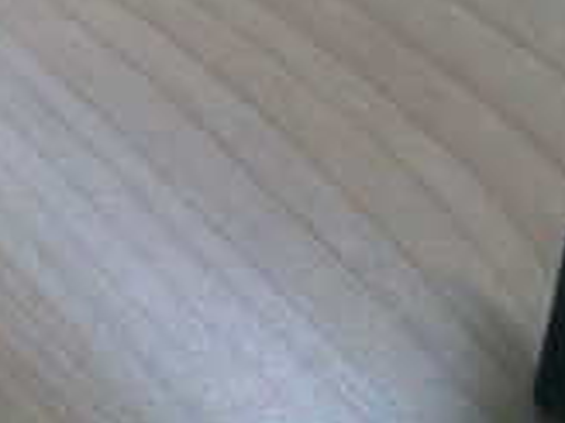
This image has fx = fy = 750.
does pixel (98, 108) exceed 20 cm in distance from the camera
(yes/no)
no
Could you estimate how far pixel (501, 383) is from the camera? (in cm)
~10.7 cm
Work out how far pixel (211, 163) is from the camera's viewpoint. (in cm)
~11.3 cm
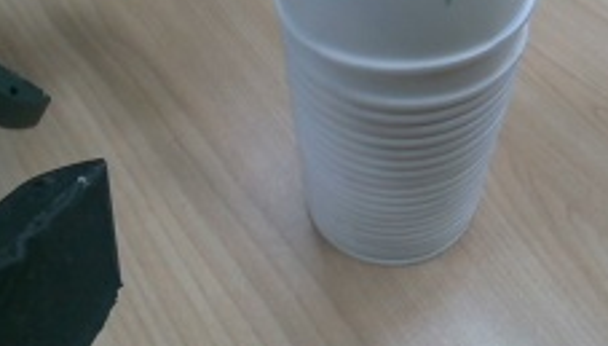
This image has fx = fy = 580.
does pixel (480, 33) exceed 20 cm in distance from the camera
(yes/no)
no
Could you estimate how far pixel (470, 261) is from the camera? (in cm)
~22.9 cm
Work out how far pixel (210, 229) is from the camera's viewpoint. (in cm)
~24.9 cm
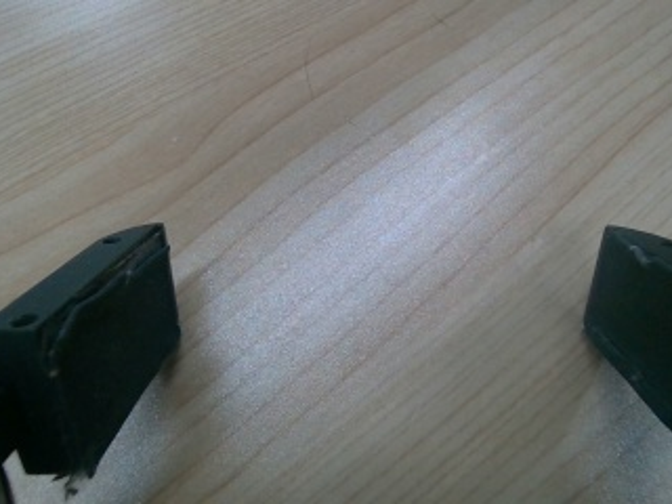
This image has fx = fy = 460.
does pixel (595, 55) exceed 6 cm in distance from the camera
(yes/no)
yes
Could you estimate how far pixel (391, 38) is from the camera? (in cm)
~13.2 cm
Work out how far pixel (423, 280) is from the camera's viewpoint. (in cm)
~10.2 cm
